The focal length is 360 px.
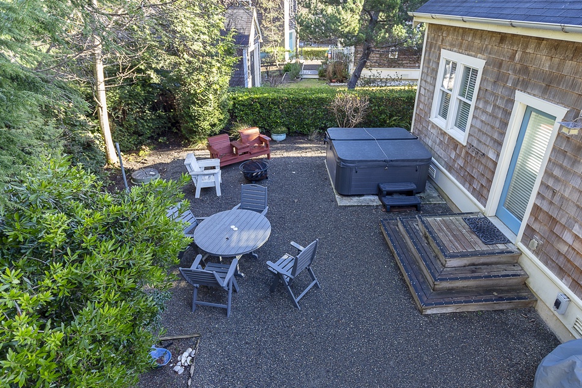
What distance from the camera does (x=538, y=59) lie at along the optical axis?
505 centimetres

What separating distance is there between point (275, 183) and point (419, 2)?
8.96m

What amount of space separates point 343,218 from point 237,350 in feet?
12.3

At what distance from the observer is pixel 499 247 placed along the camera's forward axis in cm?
537

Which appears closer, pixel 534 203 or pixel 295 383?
pixel 295 383

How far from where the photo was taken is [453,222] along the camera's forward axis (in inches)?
240

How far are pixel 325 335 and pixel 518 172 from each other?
4.12 m

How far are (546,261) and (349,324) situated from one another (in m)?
2.96

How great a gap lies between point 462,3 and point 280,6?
21814 mm

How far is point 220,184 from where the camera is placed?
904 cm

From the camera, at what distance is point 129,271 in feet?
9.46

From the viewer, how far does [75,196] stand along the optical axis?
11.0 ft

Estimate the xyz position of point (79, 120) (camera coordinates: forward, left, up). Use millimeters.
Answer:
(8874, 4933, 1701)

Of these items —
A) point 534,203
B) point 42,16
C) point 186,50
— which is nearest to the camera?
point 42,16

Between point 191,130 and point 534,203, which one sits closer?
point 534,203

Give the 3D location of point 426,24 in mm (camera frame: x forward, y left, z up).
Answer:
(9076, -3488, 4324)

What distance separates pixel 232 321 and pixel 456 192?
17.8 feet

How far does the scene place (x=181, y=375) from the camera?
4.31 m

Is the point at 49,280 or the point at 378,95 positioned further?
the point at 378,95

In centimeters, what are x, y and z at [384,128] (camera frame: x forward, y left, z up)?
(990, -264, 182)

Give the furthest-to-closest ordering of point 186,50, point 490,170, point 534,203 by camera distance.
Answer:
point 186,50 > point 490,170 > point 534,203

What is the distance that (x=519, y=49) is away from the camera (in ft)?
17.9

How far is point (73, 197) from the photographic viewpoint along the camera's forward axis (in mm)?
3351
